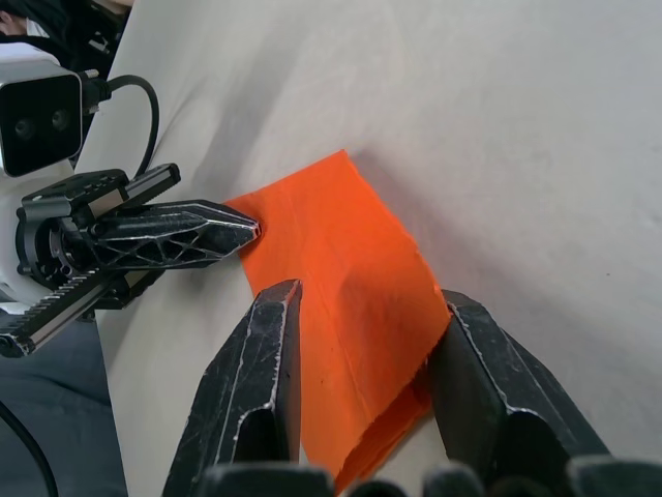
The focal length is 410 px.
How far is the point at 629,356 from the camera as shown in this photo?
7.6 cm

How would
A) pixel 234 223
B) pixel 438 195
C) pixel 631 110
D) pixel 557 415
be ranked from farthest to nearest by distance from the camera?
pixel 234 223 > pixel 438 195 > pixel 631 110 > pixel 557 415

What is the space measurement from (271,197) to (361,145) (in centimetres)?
4.1

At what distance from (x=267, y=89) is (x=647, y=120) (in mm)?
164

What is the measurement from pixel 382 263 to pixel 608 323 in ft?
0.158

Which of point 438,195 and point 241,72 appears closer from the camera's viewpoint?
point 438,195

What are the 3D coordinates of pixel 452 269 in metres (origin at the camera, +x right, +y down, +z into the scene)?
(0.031, 0.006, 0.107)

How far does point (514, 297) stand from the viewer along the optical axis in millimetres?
93

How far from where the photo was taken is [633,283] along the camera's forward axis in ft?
0.258

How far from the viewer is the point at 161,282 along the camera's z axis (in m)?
0.230

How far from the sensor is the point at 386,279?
0.097 m

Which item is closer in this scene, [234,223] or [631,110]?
[631,110]

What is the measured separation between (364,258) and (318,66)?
0.110 m

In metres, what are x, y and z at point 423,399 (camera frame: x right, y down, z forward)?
(0.020, 0.033, 0.089)

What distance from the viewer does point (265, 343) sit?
0.070m

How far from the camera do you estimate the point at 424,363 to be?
3.38 inches

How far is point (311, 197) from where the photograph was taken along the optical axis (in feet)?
0.447

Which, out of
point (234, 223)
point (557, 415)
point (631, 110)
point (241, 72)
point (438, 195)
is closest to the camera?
point (557, 415)

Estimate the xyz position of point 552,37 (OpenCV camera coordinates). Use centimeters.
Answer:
(5.6, -5.4, 10.3)

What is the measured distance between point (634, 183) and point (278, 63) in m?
0.169

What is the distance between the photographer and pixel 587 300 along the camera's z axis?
0.083 meters

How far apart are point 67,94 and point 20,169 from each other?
3.8 cm
